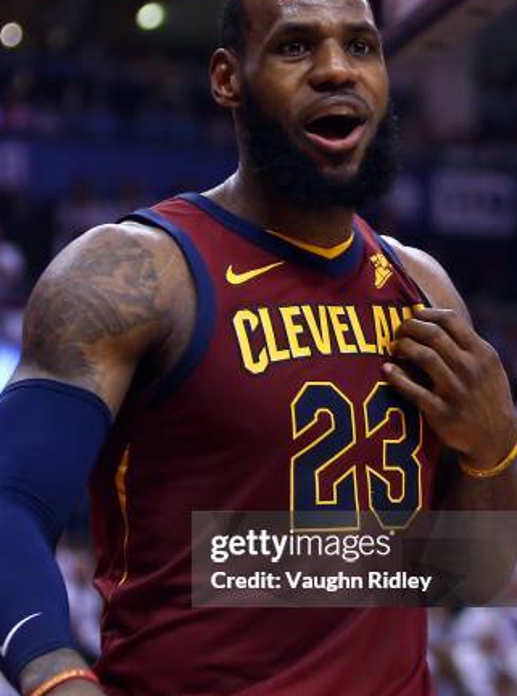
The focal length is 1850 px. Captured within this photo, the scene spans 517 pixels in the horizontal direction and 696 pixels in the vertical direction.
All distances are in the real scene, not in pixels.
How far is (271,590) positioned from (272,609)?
3 centimetres

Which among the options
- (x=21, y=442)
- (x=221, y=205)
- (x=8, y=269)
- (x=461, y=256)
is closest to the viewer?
(x=21, y=442)

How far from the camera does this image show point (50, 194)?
20.2m

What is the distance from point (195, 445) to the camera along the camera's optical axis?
3.23 metres

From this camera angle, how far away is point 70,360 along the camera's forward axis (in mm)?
3099

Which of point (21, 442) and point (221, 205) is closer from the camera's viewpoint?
point (21, 442)

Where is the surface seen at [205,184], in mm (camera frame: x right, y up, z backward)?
(-579, 1778, -20185)

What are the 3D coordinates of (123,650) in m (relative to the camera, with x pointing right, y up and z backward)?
(-0.24, -0.53, -3.25)

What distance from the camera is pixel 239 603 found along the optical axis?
3.19 metres

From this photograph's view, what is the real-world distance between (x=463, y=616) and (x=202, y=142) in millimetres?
8862

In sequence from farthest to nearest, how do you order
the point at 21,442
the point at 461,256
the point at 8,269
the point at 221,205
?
the point at 461,256 > the point at 8,269 > the point at 221,205 > the point at 21,442

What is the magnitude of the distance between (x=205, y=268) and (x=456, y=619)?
10.2 metres

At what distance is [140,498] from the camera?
3.27 m

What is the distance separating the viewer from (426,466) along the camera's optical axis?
343cm

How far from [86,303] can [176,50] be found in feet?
84.4

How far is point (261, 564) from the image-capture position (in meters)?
3.20

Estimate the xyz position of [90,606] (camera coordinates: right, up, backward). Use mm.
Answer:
(-1122, -1732, -12350)

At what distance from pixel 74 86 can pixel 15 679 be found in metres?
20.7

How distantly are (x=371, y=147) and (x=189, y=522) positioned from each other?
78 centimetres

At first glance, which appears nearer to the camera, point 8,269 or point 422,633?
point 422,633

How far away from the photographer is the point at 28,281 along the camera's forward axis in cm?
1843

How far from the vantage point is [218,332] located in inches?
128

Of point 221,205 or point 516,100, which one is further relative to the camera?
point 516,100
